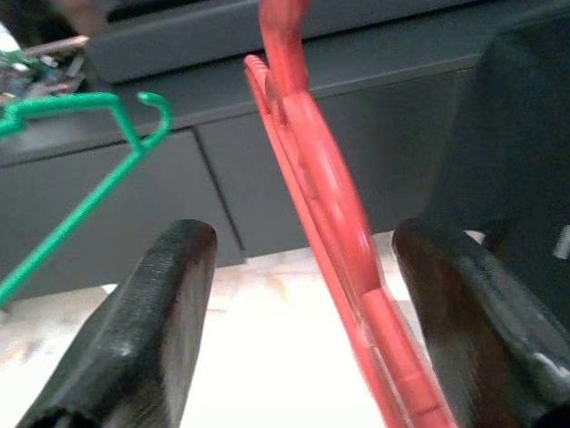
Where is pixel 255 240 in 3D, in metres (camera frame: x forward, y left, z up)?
(0.744, 0.059, -0.054)

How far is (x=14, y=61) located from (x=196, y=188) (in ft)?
1.826

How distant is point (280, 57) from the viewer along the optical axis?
92mm

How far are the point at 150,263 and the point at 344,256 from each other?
39 mm

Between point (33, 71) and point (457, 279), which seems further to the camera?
point (33, 71)

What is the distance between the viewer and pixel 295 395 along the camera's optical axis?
0.781m

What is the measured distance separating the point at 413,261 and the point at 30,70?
0.968 meters

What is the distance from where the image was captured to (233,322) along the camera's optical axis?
0.928 metres

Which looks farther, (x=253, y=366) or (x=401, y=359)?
(x=253, y=366)

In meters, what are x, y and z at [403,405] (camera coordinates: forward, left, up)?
(0.075, -0.024, -0.039)

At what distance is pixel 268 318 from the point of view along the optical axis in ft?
3.013

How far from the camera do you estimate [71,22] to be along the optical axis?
2.459ft

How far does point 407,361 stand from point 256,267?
976 mm

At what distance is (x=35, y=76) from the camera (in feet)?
2.549

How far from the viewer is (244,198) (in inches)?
26.03

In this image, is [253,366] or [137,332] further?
[253,366]

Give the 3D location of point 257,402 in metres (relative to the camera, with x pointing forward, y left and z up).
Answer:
(0.787, 0.059, -0.399)

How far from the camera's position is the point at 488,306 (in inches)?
2.46

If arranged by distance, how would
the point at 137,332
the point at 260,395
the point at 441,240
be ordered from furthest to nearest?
the point at 260,395, the point at 441,240, the point at 137,332

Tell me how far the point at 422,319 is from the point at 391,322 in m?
0.021

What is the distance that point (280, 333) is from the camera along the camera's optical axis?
88.5cm

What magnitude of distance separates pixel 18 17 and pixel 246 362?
861 millimetres

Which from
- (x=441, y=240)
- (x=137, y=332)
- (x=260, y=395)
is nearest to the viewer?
(x=137, y=332)
